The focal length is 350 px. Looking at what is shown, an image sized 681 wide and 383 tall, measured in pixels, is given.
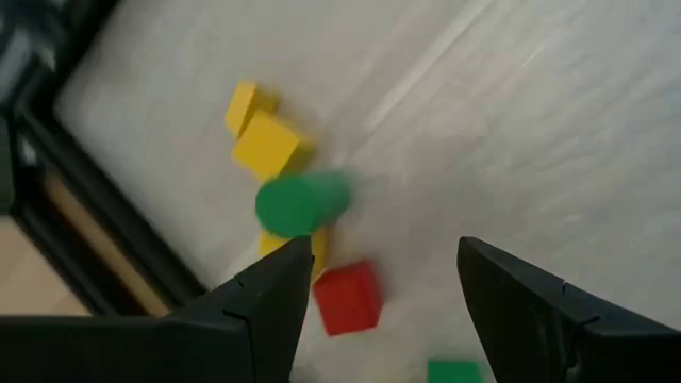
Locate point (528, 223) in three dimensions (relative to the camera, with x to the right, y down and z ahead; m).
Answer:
(0.099, 0.015, 0.183)

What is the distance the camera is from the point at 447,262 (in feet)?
0.639

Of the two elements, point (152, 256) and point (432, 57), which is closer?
point (432, 57)

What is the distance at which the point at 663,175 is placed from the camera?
167mm

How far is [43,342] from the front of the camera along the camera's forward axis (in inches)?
1.42

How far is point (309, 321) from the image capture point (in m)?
0.218

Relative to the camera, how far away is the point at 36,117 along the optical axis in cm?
24.0

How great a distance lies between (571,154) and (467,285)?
12.2cm

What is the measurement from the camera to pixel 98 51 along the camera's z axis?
231mm

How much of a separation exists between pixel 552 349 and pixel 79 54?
0.306 meters

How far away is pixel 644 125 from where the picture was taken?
6.56 inches

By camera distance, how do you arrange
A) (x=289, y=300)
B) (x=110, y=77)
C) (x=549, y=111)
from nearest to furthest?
(x=289, y=300)
(x=549, y=111)
(x=110, y=77)

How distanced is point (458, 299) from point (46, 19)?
310 mm

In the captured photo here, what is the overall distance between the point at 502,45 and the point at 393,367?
0.631ft

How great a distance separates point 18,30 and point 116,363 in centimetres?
28.5

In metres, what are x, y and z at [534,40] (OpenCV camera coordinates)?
(0.097, -0.079, 0.173)

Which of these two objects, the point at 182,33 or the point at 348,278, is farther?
the point at 182,33

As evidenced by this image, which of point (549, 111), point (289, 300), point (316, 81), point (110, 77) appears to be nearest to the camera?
point (289, 300)

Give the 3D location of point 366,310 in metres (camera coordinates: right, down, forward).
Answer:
(0.012, 0.060, 0.182)

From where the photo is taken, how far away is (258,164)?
0.186 metres

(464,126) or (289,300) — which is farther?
(464,126)

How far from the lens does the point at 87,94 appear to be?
23.7 centimetres

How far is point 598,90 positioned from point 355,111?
0.123m
